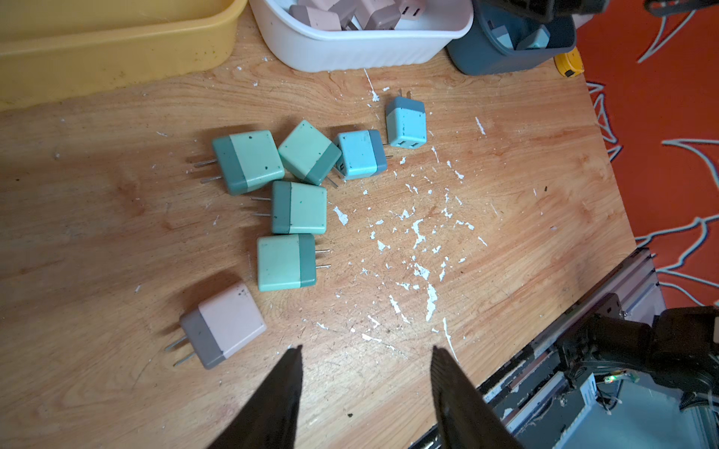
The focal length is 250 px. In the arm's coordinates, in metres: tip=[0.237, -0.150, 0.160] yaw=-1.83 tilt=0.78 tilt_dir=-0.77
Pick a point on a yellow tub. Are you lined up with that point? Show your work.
Yellow tub: at (76, 47)
Spot straight below the gripper: (291, 307)
Gap right in the picture ≈ -0.133 m
Gap up in the picture ≈ 0.143 m
Picture right, in the arm's axes = (cos(yaw), sin(yaw)) = (cos(-1.83), sin(-1.83)) = (-0.256, -0.967)
Picture up, in the arm's axes = (-sin(yaw), cos(yaw)) = (0.967, -0.256)
Move = gap right × picture right + gap up × picture up = -0.133 × (-0.256, -0.967) + 0.143 × (0.967, -0.256) = (0.172, 0.092) m
Target = tip + move = (0.237, -0.150) + (0.172, 0.092) = (0.409, -0.058) m
Length of the move = √(0.172² + 0.092²) = 0.195 m
Lined up (within 0.02 m)? 0.195 ≥ 0.02, so no
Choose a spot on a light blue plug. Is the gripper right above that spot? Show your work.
Light blue plug: at (405, 111)
Spot straight below the gripper: (291, 307)
Gap right in the picture ≈ 0.109 m
Gap up in the picture ≈ 0.191 m
Picture right, in the arm's axes = (cos(yaw), sin(yaw)) = (cos(-1.83), sin(-1.83)) = (-0.256, -0.967)
Picture up, in the arm's axes = (-sin(yaw), cos(yaw)) = (0.967, -0.256)
Move = gap right × picture right + gap up × picture up = 0.109 × (-0.256, -0.967) + 0.191 × (0.967, -0.256) = (0.157, -0.154) m
Target = tip + move = (0.237, -0.150) + (0.157, -0.154) = (0.394, -0.304) m
Length of the move = √(0.157² + (-0.154)²) = 0.220 m
Lined up (within 0.02 m)? 0.220 ≥ 0.02, so no
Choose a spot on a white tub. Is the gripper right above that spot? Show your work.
White tub: at (313, 50)
Spot straight below the gripper: (291, 307)
Gap right in the picture ≈ 0.000 m
Gap up in the picture ≈ 0.207 m
Picture right, in the arm's axes = (cos(yaw), sin(yaw)) = (cos(-1.83), sin(-1.83)) = (-0.256, -0.967)
Picture up, in the arm's axes = (-sin(yaw), cos(yaw)) = (0.967, -0.256)
Move = gap right × picture right + gap up × picture up = 0.000 × (-0.256, -0.967) + 0.207 × (0.967, -0.256) = (0.200, -0.053) m
Target = tip + move = (0.237, -0.150) + (0.200, -0.053) = (0.437, -0.203) m
Length of the move = √(0.200² + (-0.053)²) = 0.207 m
Lined up (within 0.02 m)? 0.207 ≥ 0.02, so no
